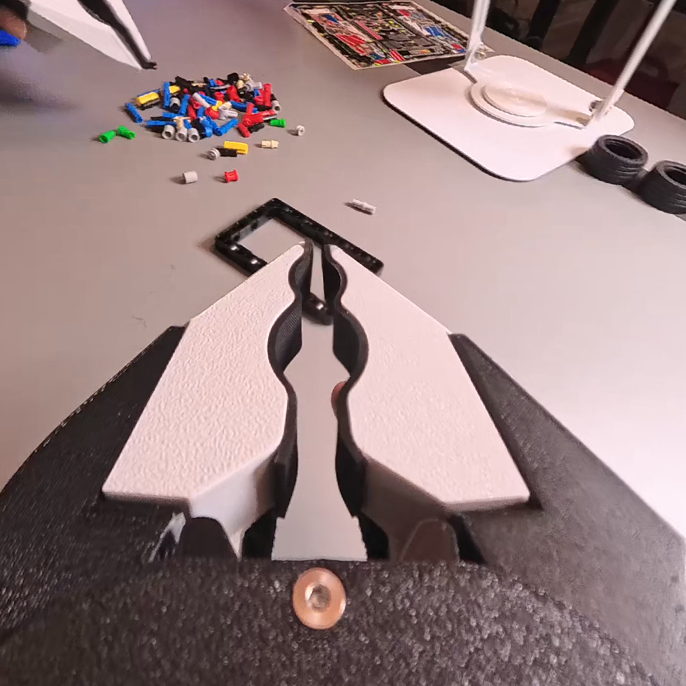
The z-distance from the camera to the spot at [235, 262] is 25.3 cm.
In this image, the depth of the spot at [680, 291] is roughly 30.4 cm.
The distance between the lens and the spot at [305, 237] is 27.6 cm.
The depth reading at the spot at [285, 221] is 28.0 cm.
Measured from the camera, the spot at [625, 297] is 29.2 cm away.
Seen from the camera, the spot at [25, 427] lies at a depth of 18.6 cm.
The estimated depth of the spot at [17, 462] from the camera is 17.9 cm.
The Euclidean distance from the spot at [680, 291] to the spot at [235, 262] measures 29.0 cm.
